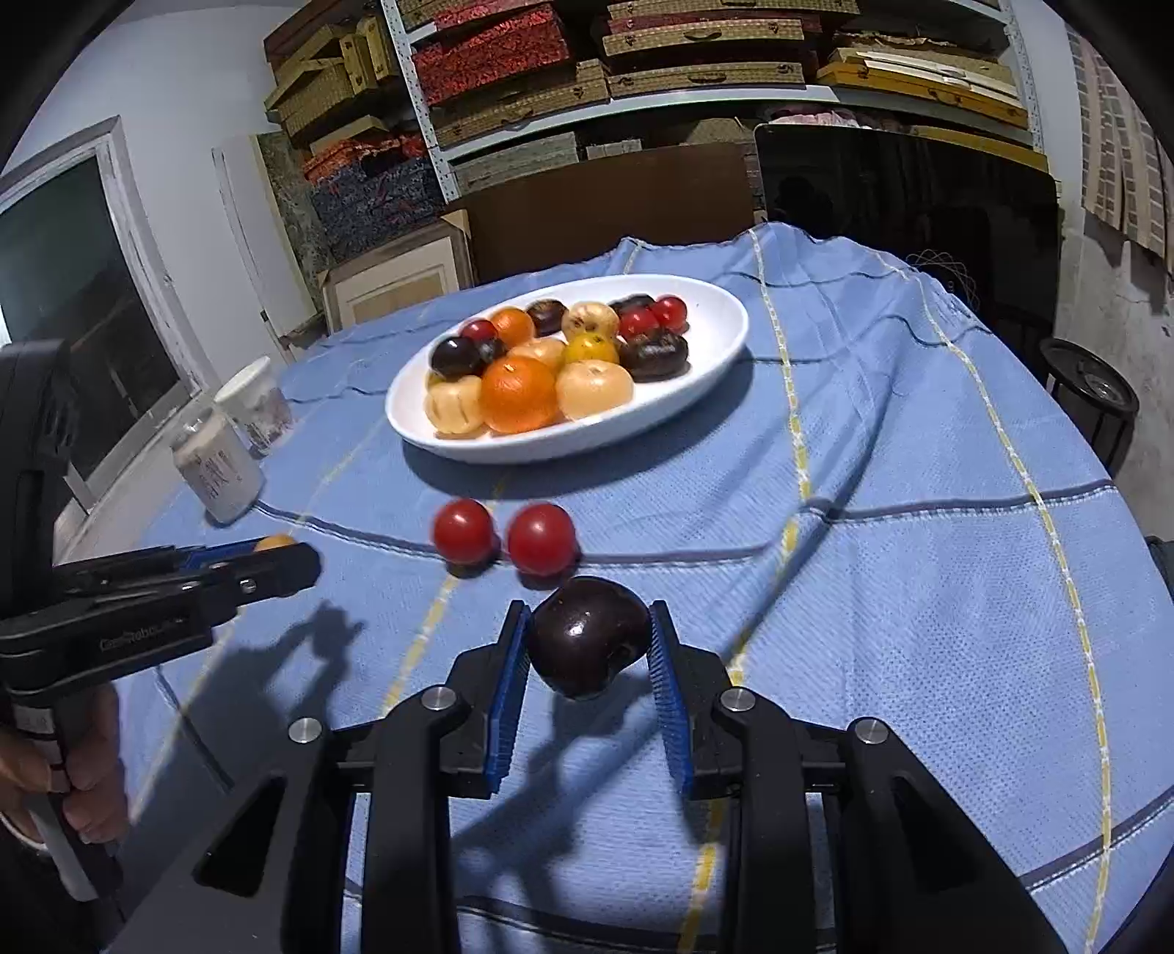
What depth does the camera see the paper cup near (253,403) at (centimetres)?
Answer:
Along the camera's viewing axis, the paper cup near (253,403) is 34.4 cm out.
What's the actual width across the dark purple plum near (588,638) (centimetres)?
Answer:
To grasp the dark purple plum near (588,638), the gripper must open about 3.1 cm.
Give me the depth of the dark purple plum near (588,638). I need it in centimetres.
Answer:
The distance between the lens and the dark purple plum near (588,638) is 10.4 cm.
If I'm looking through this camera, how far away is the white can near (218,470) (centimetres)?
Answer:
Seen from the camera, the white can near (218,470) lies at a depth of 28.1 cm.
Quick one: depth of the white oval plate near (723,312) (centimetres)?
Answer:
The distance between the lens and the white oval plate near (723,312) is 29.4 cm.
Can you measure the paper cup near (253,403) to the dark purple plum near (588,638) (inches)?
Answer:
The distance of the paper cup near (253,403) from the dark purple plum near (588,638) is about 16.7 in.
